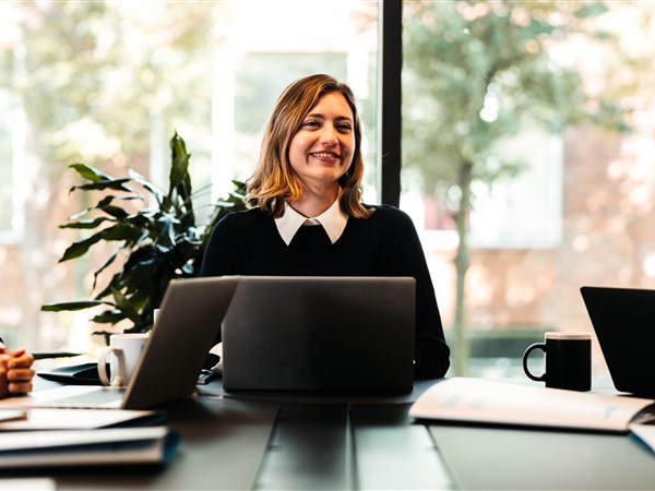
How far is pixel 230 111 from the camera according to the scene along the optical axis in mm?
3526

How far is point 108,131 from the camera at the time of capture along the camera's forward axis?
11.9 feet

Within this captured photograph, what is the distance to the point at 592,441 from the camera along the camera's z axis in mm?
1363

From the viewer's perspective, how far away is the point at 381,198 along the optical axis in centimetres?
326

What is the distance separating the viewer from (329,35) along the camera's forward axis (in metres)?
3.50

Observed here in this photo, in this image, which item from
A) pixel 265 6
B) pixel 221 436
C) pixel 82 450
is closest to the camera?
pixel 82 450

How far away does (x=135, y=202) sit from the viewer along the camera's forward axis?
3576 mm

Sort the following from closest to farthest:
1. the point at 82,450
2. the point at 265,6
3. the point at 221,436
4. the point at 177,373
the point at 82,450 < the point at 221,436 < the point at 177,373 < the point at 265,6

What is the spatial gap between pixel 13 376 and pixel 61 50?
2.33 m

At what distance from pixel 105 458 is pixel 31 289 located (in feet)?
9.11

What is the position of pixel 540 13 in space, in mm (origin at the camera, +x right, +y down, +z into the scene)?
(866, -942, 3765)

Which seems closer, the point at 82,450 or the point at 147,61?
the point at 82,450

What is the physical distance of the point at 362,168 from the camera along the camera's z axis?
8.42 ft

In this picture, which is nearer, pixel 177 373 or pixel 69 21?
pixel 177 373

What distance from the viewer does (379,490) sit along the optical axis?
108 cm

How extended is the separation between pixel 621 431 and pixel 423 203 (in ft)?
7.45

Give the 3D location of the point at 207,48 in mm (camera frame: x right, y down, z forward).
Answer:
(-458, -755, 3542)

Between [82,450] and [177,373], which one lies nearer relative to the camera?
[82,450]

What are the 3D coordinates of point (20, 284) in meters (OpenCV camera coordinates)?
(-1.25, 0.16, 3.75)

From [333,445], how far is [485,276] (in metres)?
2.67

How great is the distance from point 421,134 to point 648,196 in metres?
1.16

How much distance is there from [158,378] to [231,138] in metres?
2.08

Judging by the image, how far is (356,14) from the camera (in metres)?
3.44
